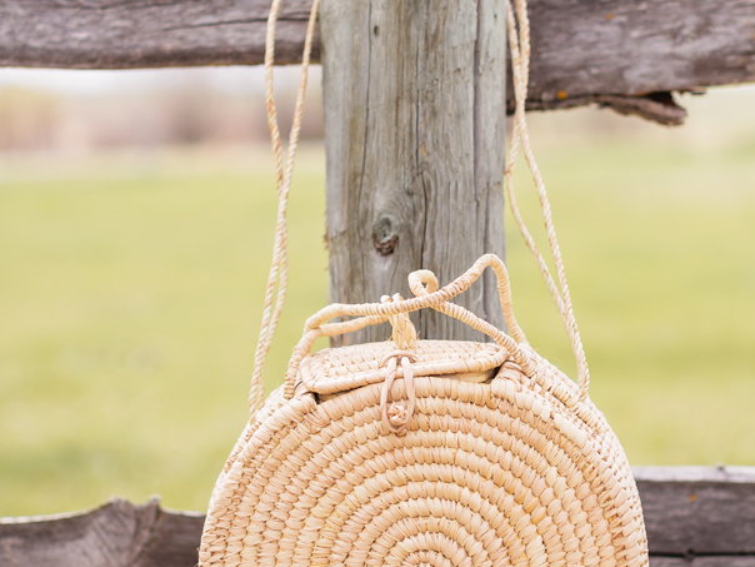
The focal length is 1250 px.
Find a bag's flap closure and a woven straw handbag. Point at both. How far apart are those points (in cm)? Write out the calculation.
Bag's flap closure: at (376, 358), depth ~ 68.1 cm
Woven straw handbag: at (423, 537), depth ~ 66.9 cm
Offset across the image ~ 9.8 cm
Depth offset = 68.1 - 66.9 = 1.2 cm
Straight-line distance = sqrt(offset across the image**2 + depth offset**2) = sqrt(9.8**2 + 1.2**2) = 9.9 cm
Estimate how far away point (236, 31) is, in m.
0.82
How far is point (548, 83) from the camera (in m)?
0.83
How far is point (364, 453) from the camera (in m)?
0.66
